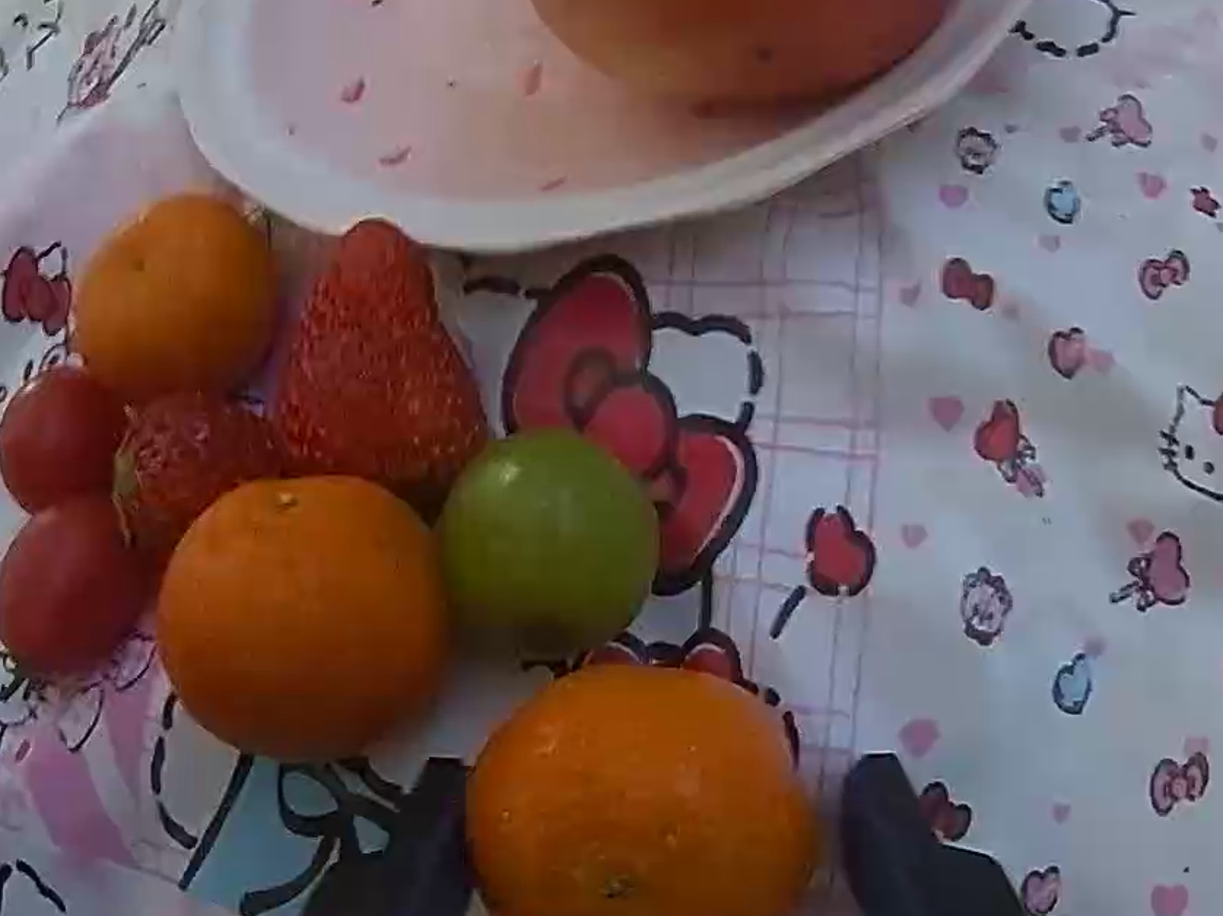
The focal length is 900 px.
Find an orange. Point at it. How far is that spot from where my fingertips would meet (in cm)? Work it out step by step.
Where the fingertips would meet: pixel (668, 799), depth ≈ 12.9 cm
Orange: pixel (644, 842), depth ≈ 9.6 cm
Forward = object depth - fingertip depth = 9.6 - 12.9 = -3.3 cm
Right of the fingertips ≈ -0.3 cm
Down from the fingertips ≈ -0.4 cm
Distance = √(forward² + right² + down²) = √((-3.3)² + (-0.3)² + (-0.4)²) = 3.3 cm
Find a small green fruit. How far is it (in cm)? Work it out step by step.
Location: (548, 533)
Edges: (548, 431), (548, 657)
Size in pixels = 657 - 431 = 226 px
Real size ≈ 3.1 cm
Distance from the camera = focal length · real size / size in pixels = 900 · 3.1 / 226 = 12.3 cm
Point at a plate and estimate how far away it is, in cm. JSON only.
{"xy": [369, 59], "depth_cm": 18.0}
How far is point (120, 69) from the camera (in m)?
0.201
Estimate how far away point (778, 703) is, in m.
0.128
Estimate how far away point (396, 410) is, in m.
0.131
